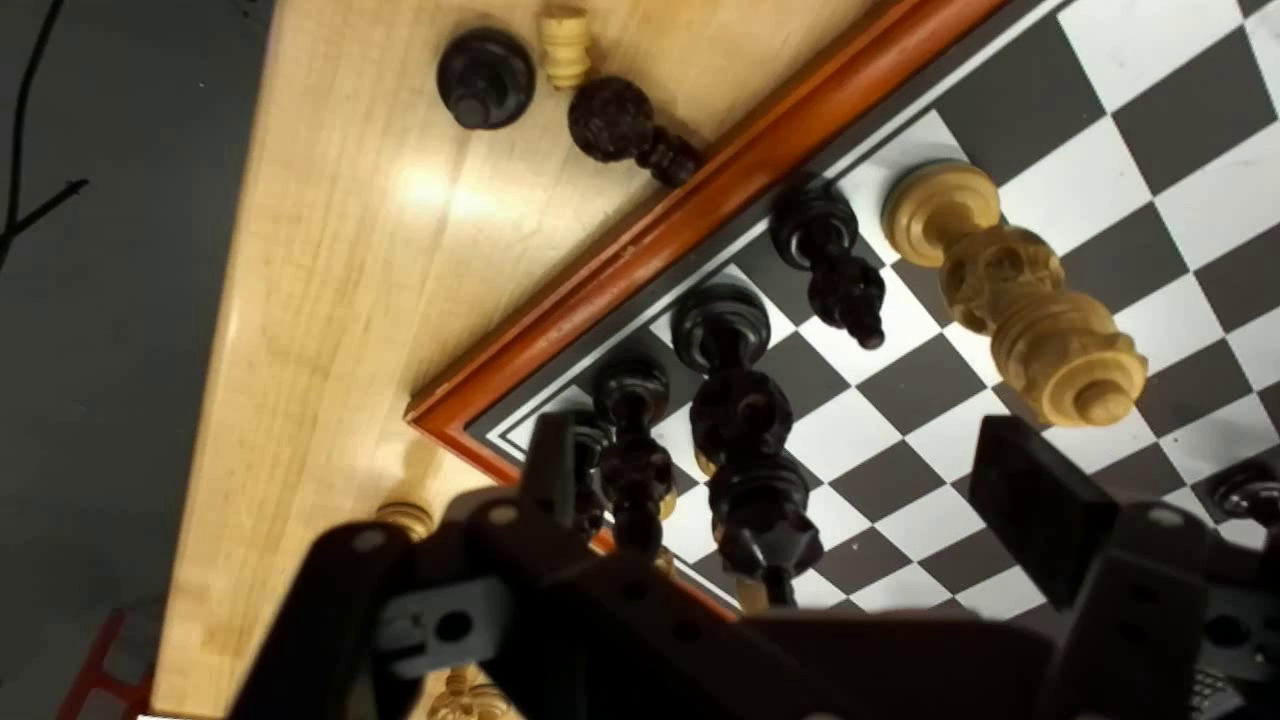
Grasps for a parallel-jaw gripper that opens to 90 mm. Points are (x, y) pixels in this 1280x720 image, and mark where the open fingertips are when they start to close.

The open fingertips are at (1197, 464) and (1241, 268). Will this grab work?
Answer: No

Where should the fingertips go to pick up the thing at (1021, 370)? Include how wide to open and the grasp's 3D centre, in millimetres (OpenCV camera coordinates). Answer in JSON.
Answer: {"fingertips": [[924, 397], [1170, 246]], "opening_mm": 64, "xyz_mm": [98, -8, 182]}

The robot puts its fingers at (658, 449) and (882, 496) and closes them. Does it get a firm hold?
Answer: Yes

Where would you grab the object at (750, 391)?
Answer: [[672, 529], [823, 422]]

